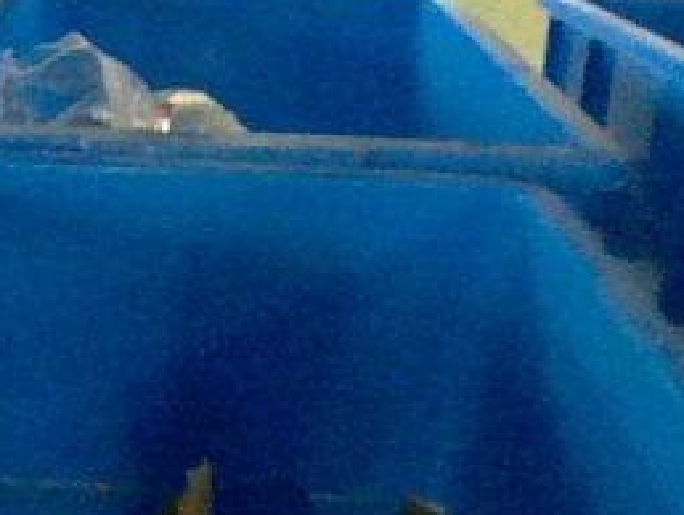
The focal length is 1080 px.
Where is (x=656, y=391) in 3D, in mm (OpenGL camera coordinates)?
(86, -37, -306)

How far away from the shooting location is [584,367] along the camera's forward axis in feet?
1.167

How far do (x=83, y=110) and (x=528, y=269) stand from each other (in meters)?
0.338

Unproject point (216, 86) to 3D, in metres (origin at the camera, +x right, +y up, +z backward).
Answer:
(-0.108, 0.145, -0.903)

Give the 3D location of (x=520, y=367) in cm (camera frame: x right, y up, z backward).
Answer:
(6.6, -4.2, -41.2)

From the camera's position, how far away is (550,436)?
0.380 m

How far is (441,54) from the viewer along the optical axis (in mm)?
792

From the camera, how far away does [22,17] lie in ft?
2.652

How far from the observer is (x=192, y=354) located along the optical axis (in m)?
0.460

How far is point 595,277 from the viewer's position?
35.9 centimetres

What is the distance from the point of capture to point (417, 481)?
484mm

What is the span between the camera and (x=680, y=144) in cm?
66.2

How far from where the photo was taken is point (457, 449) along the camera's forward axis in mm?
470
